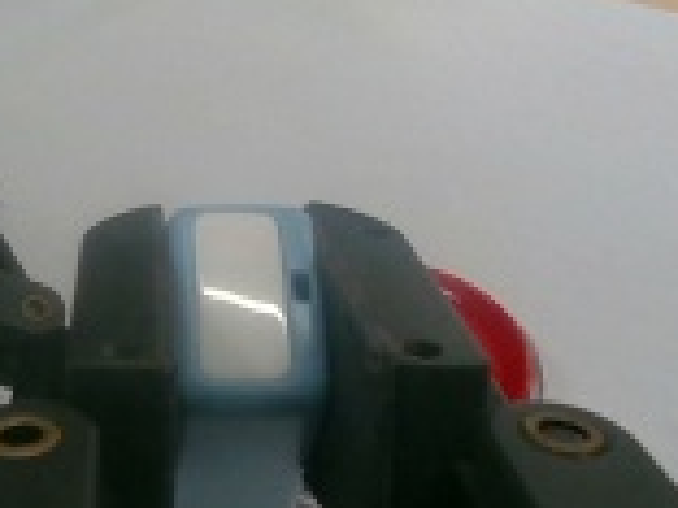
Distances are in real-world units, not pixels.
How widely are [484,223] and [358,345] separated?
239 millimetres

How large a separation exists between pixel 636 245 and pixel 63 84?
0.233m

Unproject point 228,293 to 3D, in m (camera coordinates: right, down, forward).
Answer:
(-0.011, 0.004, 0.090)

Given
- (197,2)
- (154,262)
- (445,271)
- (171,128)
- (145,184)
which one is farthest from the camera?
(197,2)

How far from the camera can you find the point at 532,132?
35.6cm

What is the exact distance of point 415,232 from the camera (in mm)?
312

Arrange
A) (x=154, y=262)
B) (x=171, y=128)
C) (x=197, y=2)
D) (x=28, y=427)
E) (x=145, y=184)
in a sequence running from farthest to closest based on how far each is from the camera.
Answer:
(x=197, y=2), (x=171, y=128), (x=145, y=184), (x=154, y=262), (x=28, y=427)

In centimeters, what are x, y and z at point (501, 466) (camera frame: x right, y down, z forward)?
(1.1, 1.5, 7.1)

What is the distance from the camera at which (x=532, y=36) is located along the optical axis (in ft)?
1.354

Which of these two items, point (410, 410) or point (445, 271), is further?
point (445, 271)

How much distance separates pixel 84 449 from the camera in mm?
65

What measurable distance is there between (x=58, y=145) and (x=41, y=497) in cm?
31.4

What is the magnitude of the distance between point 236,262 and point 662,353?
202 mm

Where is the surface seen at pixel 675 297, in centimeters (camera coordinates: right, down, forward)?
(9.2, 1.2, 28.7)

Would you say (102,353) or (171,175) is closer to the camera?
(102,353)

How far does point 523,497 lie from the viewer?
0.067m

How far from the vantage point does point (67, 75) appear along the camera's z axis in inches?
15.68

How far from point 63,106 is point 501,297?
0.649 ft

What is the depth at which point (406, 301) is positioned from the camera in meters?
0.084

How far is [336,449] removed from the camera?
8.5 cm

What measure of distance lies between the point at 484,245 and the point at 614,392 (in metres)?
0.066

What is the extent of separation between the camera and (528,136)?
0.354 m
